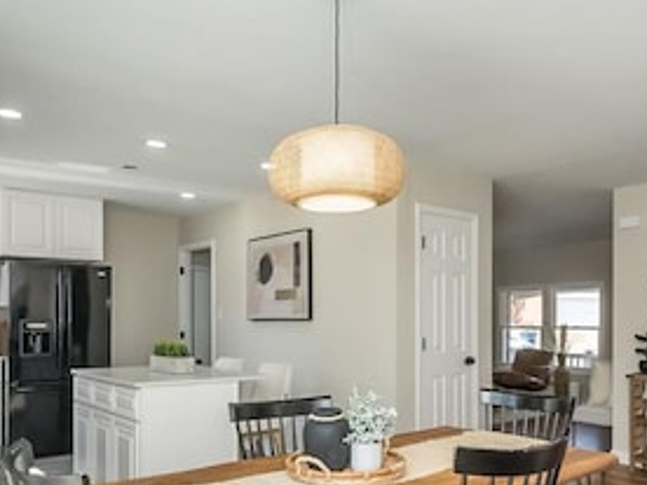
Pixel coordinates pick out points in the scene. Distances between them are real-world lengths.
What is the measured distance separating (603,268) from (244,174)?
5.41 meters

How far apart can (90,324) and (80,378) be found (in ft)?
4.62

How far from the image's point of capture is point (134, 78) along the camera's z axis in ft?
10.9

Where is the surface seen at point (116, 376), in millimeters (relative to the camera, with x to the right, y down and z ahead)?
(-1387, 921, 4301)

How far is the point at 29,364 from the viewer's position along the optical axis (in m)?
5.50

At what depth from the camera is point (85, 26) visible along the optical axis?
9.10 ft

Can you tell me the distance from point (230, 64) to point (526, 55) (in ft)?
4.42

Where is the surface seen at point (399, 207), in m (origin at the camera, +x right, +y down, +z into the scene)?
(0.59, -0.24, 4.79)

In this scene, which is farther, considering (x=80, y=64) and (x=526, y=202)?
(x=526, y=202)

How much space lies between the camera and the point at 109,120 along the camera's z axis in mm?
4039

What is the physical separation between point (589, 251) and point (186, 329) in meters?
5.46

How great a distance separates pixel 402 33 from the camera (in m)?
2.71

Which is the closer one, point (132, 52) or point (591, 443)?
point (132, 52)

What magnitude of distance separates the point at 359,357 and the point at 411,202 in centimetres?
127

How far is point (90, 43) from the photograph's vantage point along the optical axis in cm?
293

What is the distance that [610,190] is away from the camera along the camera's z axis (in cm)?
570

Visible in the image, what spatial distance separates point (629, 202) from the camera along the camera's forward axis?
5.46m

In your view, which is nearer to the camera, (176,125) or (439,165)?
(176,125)

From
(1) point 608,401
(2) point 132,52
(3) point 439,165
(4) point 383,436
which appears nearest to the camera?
(4) point 383,436

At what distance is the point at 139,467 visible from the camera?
3.65m

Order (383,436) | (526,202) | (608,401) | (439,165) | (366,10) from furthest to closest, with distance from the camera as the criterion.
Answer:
(608,401) → (526,202) → (439,165) → (366,10) → (383,436)

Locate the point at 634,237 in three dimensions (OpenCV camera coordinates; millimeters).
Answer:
(2705, -23, 5393)

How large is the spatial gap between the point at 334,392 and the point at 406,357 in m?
0.79
